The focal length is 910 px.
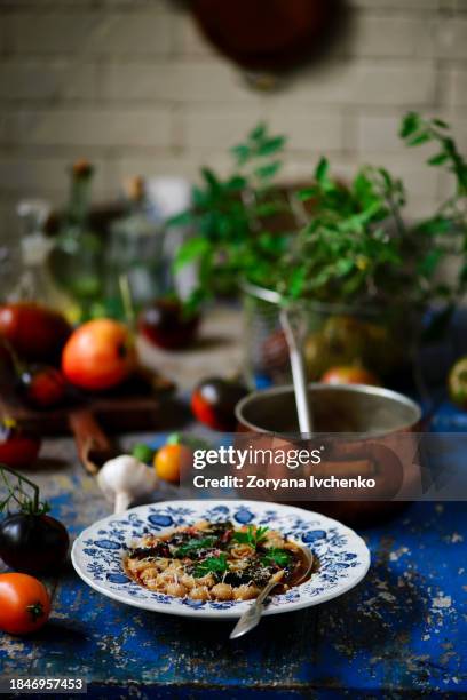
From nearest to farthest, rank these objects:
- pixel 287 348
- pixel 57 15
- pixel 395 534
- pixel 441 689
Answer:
pixel 441 689, pixel 395 534, pixel 287 348, pixel 57 15

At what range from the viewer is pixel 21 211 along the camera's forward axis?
5.50ft

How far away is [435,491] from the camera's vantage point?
1.07 meters

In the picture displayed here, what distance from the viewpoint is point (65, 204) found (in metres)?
2.88

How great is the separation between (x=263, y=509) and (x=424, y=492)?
0.23 meters

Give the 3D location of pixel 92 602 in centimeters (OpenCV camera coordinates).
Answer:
(-13, 22, 81)

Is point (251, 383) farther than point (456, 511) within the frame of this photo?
Yes

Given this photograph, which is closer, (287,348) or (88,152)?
(287,348)

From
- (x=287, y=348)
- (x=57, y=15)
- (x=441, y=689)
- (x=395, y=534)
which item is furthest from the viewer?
(x=57, y=15)

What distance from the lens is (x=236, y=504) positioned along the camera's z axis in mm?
927

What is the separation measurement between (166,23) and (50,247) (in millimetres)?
1284

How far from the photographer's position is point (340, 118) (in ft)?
8.91

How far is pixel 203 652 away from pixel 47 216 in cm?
111

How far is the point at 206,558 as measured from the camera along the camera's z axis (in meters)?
0.81

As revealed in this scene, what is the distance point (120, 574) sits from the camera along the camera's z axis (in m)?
0.77

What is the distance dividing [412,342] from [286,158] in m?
1.49

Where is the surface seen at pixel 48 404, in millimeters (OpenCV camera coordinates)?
(-256, 75, 1256)

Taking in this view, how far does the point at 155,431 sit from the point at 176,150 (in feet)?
5.52

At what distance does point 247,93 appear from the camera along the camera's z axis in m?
2.72

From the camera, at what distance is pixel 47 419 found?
1247 mm

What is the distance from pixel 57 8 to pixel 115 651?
7.72 feet

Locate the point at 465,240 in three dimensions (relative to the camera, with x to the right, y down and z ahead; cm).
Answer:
(35, -17, 137)

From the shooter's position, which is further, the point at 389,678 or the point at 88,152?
the point at 88,152
